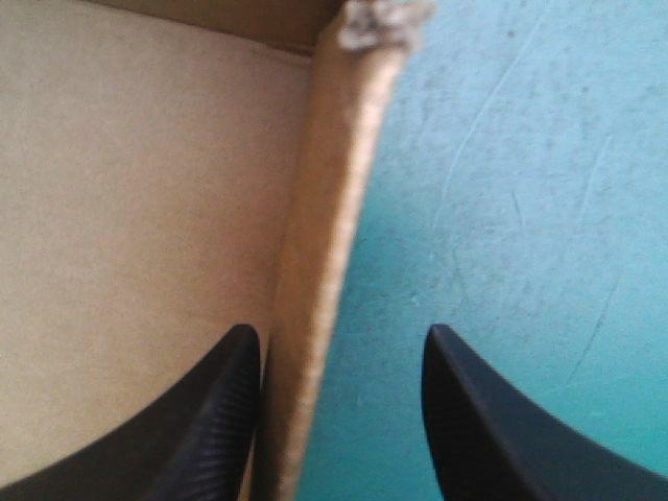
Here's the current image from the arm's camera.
| fingertip offset to the teal-green cover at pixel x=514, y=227 | 6.1 cm right, 1.0 cm up and 6.3 cm forward |
